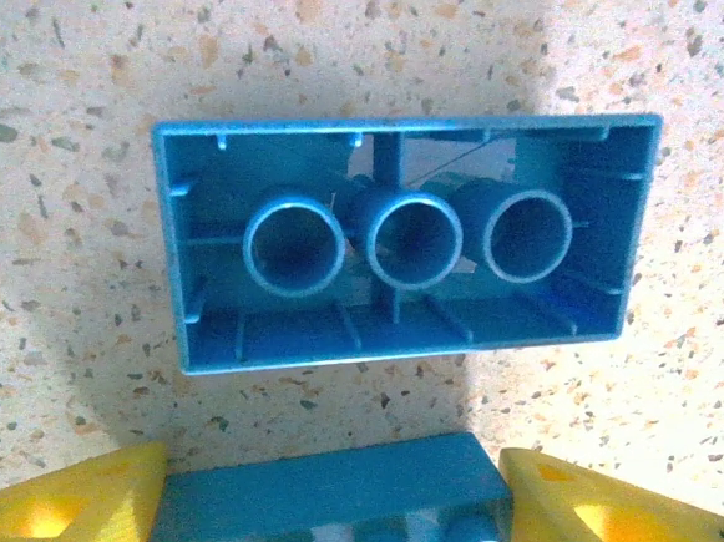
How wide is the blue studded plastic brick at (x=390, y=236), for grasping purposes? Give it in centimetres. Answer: roughly 3.1 centimetres
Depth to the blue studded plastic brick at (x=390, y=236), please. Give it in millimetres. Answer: Depth: 81 millimetres.
